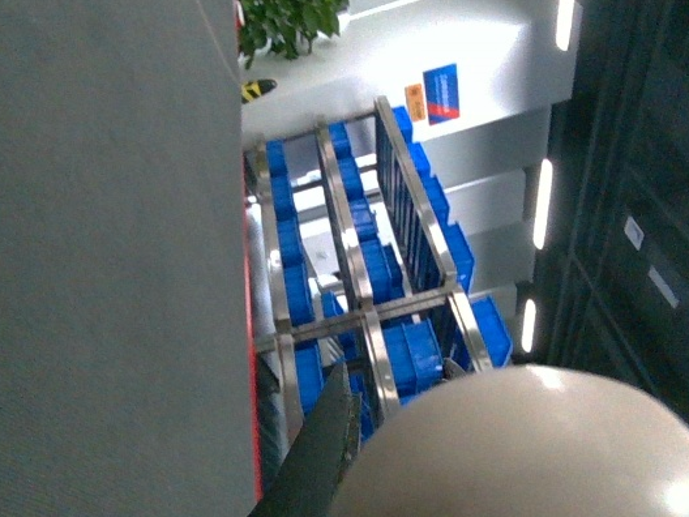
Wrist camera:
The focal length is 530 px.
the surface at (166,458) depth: 45.3 cm.
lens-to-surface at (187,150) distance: 76.1 cm.
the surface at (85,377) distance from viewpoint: 36.9 cm.
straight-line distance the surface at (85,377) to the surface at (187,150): 46.3 cm.
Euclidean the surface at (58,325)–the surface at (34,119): 16.1 cm.
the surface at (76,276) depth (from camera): 39.4 cm.
